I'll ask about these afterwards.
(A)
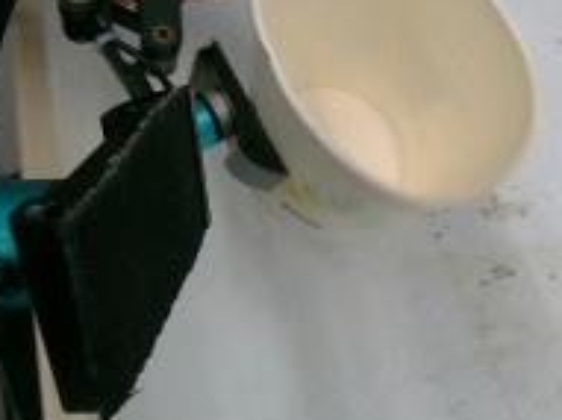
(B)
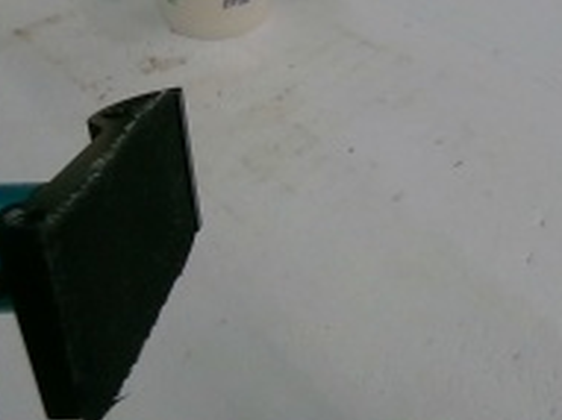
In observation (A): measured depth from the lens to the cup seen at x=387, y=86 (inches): 8.1
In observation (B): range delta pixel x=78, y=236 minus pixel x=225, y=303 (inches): -5.5
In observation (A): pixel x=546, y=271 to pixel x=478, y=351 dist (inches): 1.8
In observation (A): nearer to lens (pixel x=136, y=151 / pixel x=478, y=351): pixel x=136, y=151
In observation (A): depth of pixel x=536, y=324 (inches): 9.7
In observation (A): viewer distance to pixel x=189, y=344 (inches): 9.8
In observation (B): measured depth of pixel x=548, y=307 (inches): 8.2
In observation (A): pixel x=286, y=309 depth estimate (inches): 10.0
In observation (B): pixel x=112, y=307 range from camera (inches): 3.4
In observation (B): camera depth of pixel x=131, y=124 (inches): 3.7
